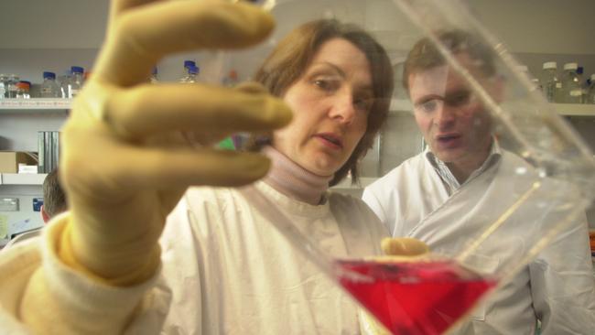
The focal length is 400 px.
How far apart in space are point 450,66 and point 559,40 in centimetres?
183

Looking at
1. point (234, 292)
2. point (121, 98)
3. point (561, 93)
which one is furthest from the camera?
point (561, 93)

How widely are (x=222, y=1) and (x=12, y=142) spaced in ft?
7.20

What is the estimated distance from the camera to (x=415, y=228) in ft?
1.82

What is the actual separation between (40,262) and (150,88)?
0.93ft

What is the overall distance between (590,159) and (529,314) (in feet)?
3.01

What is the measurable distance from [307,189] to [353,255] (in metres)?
0.14

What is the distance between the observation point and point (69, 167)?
0.27 meters

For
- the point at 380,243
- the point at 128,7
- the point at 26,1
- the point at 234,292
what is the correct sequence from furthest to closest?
the point at 26,1
the point at 234,292
the point at 380,243
the point at 128,7

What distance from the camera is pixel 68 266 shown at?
0.33 metres

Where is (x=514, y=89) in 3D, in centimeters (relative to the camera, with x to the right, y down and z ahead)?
(20, -7, 37)

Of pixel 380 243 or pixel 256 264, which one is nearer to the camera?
pixel 380 243

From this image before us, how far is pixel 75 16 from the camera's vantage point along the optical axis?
6.52 ft

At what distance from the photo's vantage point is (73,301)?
0.34 meters

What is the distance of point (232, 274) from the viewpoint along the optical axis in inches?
24.1

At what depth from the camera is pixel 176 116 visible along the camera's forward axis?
25 centimetres

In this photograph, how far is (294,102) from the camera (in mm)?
403

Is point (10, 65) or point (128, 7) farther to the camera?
point (10, 65)

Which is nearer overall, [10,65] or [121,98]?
[121,98]

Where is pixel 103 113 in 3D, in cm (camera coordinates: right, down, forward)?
(-13, -4, 26)

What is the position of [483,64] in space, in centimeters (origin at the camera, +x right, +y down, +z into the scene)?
(18, -10, 39)

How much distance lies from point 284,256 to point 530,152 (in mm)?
379

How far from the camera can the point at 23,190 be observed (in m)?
1.98
